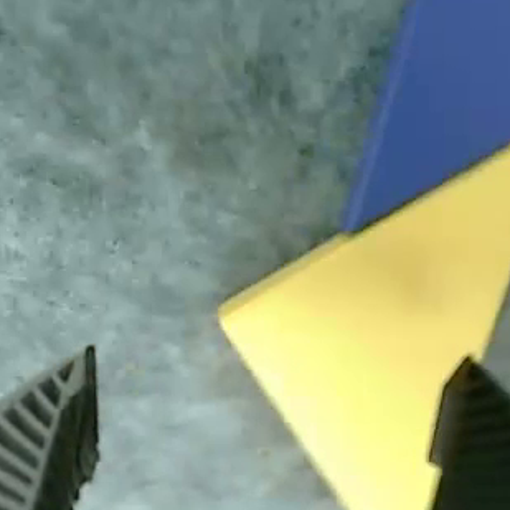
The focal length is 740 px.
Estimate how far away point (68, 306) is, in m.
0.17
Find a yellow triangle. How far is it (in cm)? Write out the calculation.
Location: (352, 337)
Endpoints: (269, 277), (483, 351)
Apparent size = sqrt((483 - 269)^2 + (351 - 277)^2) = 226 px
Physical size ≈ 4.4 cm
Distance from the camera = focal length * physical size / apparent size = 740 * 4.4 / 226 = 14.4 cm
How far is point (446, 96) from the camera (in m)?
0.14
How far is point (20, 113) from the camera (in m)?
0.16
